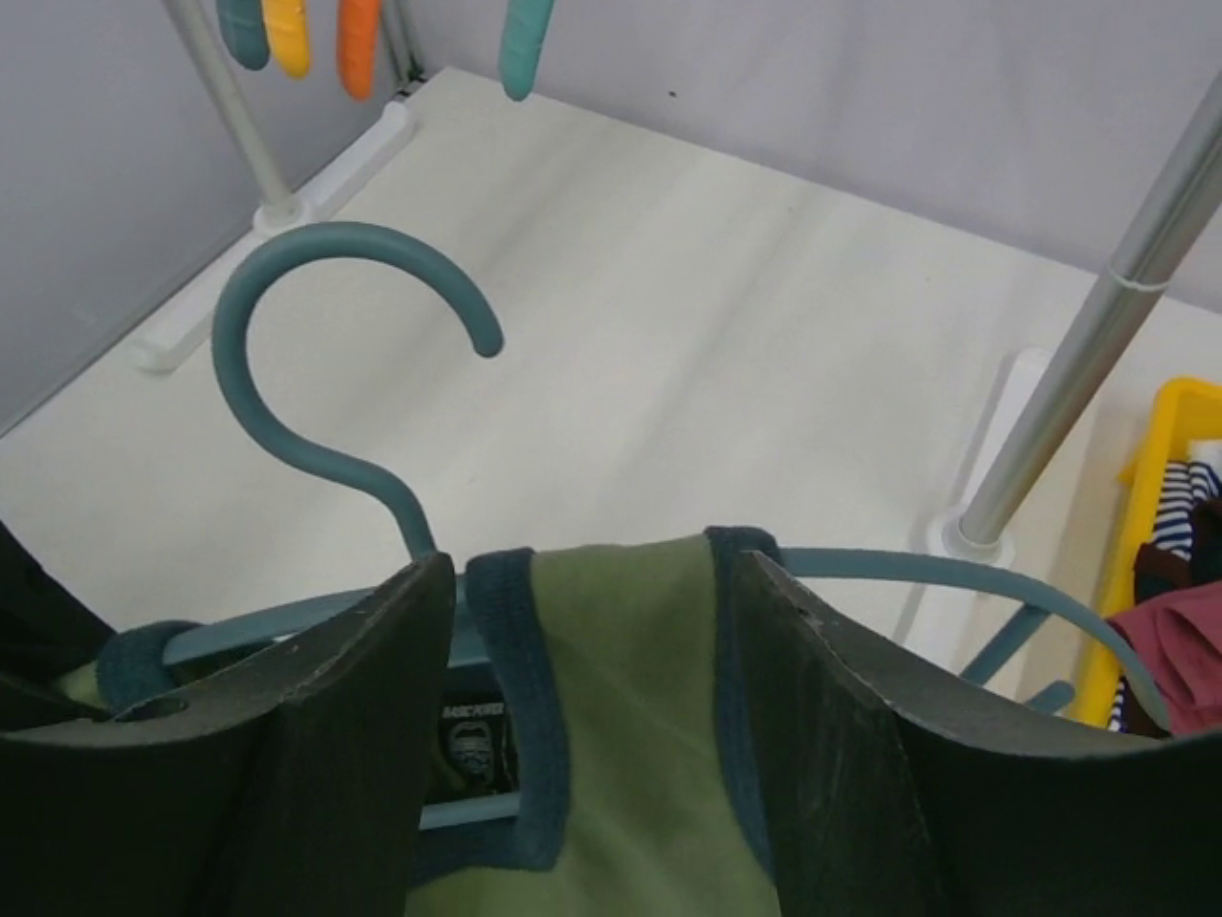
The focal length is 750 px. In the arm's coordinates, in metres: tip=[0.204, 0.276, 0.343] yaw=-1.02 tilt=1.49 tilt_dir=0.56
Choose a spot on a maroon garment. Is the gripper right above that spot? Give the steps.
Maroon garment: pixel (1173, 629)
Where the gripper would land: (600, 627)
Error right in the image ~ 0.280 m
Error up in the image ~ 0.077 m
Image right, in the arm's axes = (cos(yaw), sin(yaw)) = (cos(-1.02), sin(-1.02)) = (0.523, -0.852)
Image up, in the arm's axes = (-sin(yaw), cos(yaw)) = (0.852, 0.523)
Move = error right * image right + error up * image up = 0.280 * (0.523, -0.852) + 0.077 * (0.852, 0.523) = (0.212, -0.198) m
Target = tip + move = (0.204, 0.276) + (0.212, -0.198) = (0.416, 0.078) m
Length of the move = sqrt(0.212**2 + (-0.198)**2) = 0.290 m
Lined up (within 0.02 m)? 0.290 >= 0.02, so no
